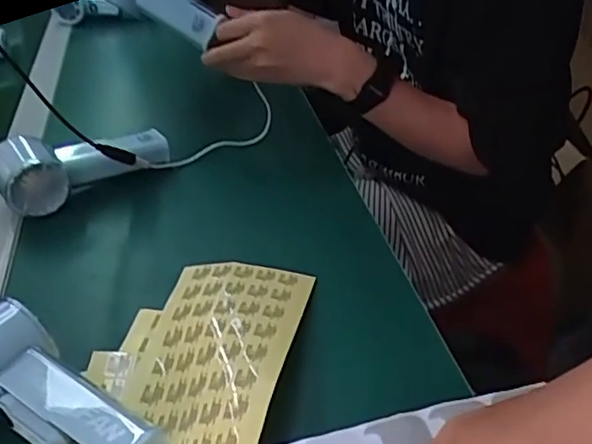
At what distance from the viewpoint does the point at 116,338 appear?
17.05 inches

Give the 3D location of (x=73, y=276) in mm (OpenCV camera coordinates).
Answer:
(-176, 43, 497)

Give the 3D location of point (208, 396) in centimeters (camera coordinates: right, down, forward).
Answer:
(-5.0, 10.1, 36.1)

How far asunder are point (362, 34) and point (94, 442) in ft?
2.083

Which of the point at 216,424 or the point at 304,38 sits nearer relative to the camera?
the point at 216,424

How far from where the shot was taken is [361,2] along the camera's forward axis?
80.6 centimetres

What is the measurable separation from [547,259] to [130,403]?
710mm

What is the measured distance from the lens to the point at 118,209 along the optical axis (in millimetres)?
563

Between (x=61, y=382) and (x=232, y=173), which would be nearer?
(x=61, y=382)

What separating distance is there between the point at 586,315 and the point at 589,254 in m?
0.101

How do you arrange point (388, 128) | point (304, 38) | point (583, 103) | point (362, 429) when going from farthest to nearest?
point (583, 103), point (388, 128), point (304, 38), point (362, 429)

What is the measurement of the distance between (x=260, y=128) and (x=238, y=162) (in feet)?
0.169

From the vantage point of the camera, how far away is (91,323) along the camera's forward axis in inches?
17.46

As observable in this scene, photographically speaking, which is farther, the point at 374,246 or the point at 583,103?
the point at 583,103

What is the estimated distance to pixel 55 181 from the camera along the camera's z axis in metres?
0.549

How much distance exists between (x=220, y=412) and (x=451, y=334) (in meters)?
0.657

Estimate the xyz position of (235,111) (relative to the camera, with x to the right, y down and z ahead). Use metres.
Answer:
(-0.063, -0.114, 0.643)

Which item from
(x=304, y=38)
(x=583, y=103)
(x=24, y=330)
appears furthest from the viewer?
(x=583, y=103)

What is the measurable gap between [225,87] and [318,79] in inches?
3.95

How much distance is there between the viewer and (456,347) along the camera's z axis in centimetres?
94.2

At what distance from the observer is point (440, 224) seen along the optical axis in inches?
29.82

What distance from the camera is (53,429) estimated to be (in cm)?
33.8

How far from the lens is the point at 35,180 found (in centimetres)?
54.1
